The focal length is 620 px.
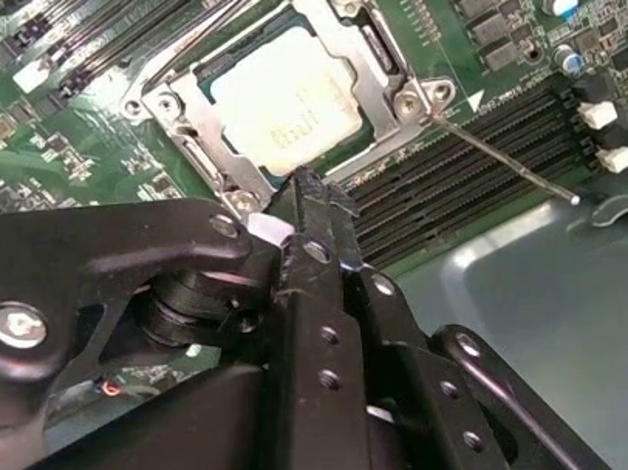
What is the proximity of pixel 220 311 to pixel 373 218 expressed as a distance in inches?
5.45

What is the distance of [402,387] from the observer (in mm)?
94

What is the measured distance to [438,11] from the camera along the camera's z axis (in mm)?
205

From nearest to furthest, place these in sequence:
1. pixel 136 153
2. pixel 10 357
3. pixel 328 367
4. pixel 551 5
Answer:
pixel 10 357, pixel 328 367, pixel 551 5, pixel 136 153

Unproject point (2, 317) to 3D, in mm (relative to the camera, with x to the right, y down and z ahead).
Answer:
(-36, 10, 68)

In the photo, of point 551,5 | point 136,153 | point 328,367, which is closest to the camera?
point 328,367

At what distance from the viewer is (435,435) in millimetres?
83

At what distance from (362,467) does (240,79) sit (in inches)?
6.18

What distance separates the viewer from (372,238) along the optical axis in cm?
24.7

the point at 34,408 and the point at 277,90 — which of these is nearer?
the point at 34,408

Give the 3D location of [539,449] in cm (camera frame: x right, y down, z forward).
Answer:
(3.6, 3.5, 10.1)

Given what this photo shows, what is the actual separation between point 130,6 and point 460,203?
5.49 inches

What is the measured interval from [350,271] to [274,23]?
109mm

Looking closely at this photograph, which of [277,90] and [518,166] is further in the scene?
[518,166]

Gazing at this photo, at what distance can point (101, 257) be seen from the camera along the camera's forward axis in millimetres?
86

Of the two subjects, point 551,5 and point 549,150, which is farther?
point 549,150

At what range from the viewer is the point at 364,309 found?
11.2cm

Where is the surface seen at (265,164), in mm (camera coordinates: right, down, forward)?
(-18, -25, 221)

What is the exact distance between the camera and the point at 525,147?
23.1 cm

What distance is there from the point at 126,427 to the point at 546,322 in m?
0.17

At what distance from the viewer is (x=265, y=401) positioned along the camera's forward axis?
0.08m

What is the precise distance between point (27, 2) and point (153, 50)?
0.04 meters

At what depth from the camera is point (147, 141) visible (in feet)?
0.73
